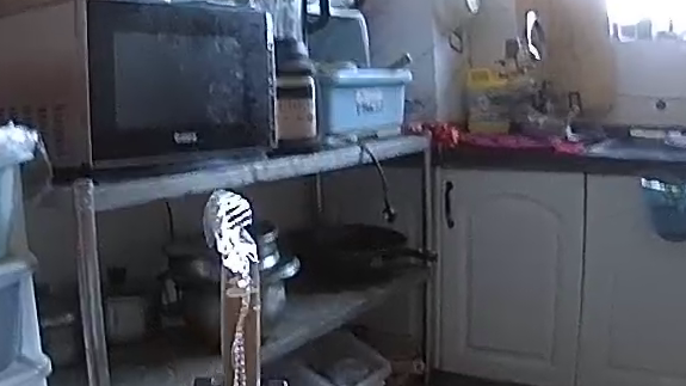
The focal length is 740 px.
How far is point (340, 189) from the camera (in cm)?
216.7
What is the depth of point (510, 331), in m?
1.905
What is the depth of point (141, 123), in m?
1.132
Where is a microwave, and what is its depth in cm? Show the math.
Location: (122, 81)
Edges: (125, 1), (125, 165)
Size in the image = 165 − 1 = 164 px
Physical size ≈ 25.5 cm
Distance = focal length × physical size ÷ size in the image = 740 × 25.5 ÷ 164 = 115.1 cm
